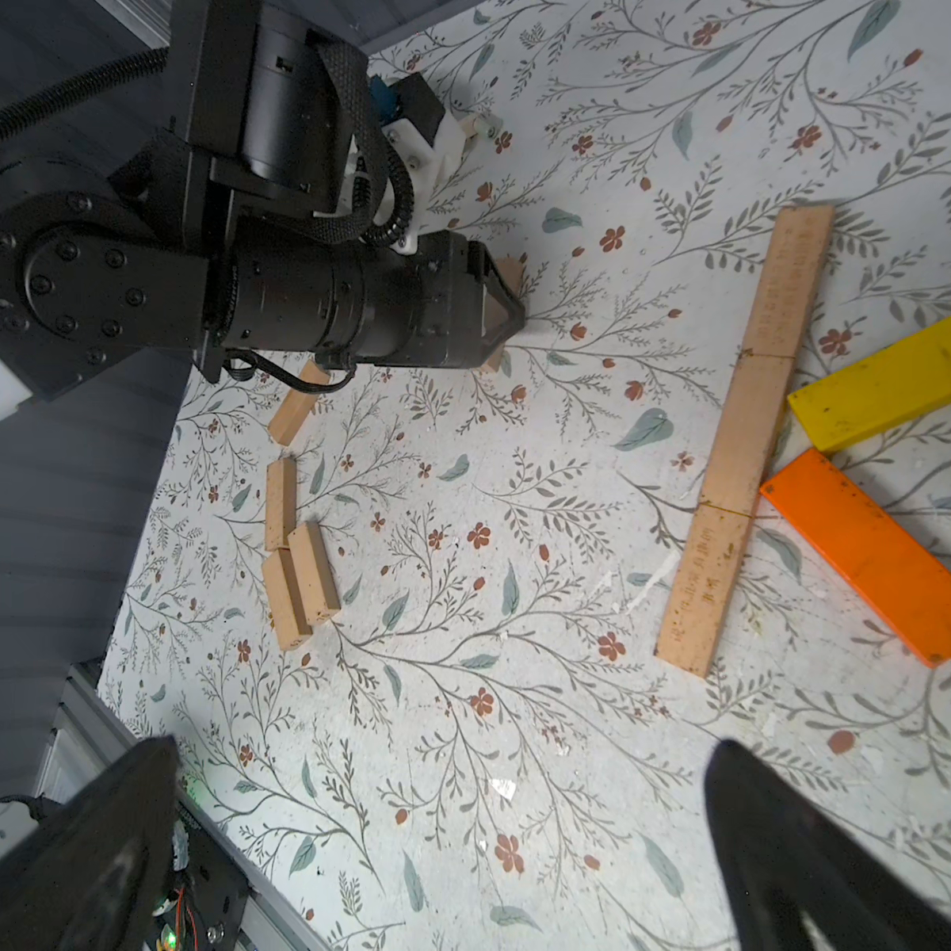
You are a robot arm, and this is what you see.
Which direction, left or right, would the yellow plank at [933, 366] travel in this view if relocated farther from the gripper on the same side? right
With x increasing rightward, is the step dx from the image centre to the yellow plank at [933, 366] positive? yes
